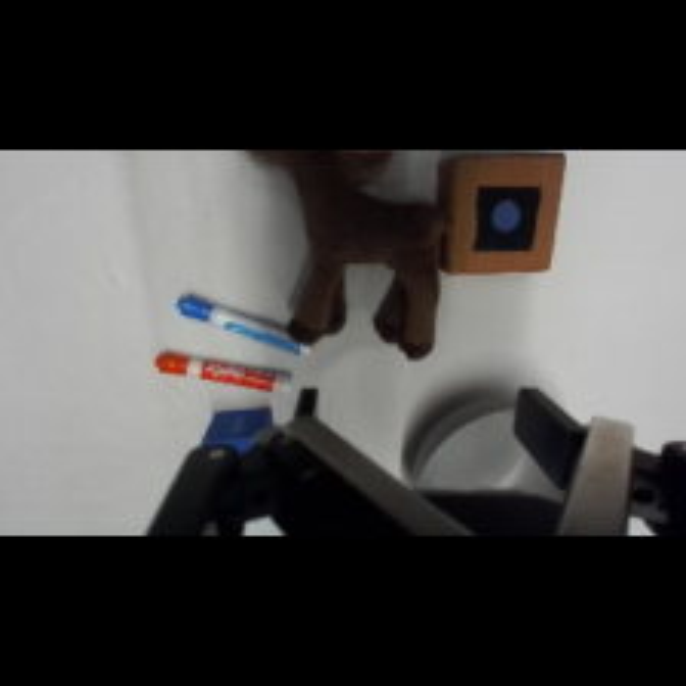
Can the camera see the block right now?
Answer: Yes
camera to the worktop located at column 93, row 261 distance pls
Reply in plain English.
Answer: Measured from the camera, the worktop located at column 93, row 261 is 12.3 inches away.
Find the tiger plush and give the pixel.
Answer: I can't see the tiger plush here.
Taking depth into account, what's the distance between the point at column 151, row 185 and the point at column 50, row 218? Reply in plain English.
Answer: The distance of the point at column 151, row 185 from the point at column 50, row 218 is about 3.4 inches.
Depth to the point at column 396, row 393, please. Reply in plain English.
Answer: The z-distance from the camera to the point at column 396, row 393 is 14.7 inches.
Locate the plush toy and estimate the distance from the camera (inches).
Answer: column 359, row 252, 10.9 inches
